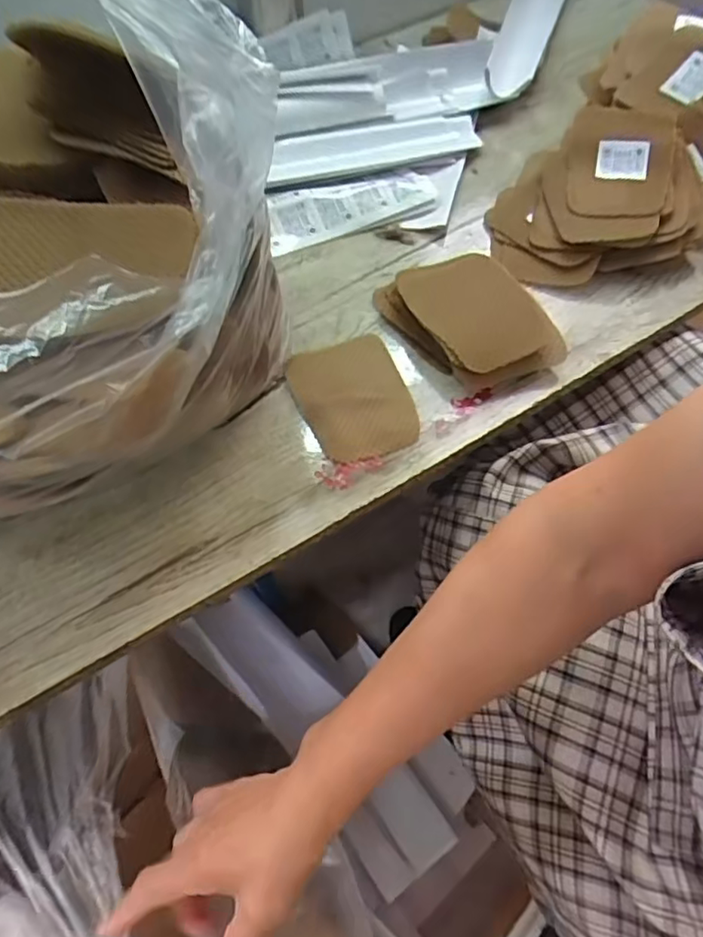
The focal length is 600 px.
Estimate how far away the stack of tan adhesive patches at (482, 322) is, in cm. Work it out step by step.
Endpoints: (410, 268), (529, 376)
Real span ≈ 14.1 cm
Apparent span = √((529 − 410)² + (376 − 268)²) = 161 px
Depth = focal length × real span ÷ apparent span = 600 × 14.1 ÷ 161 = 52.5 cm
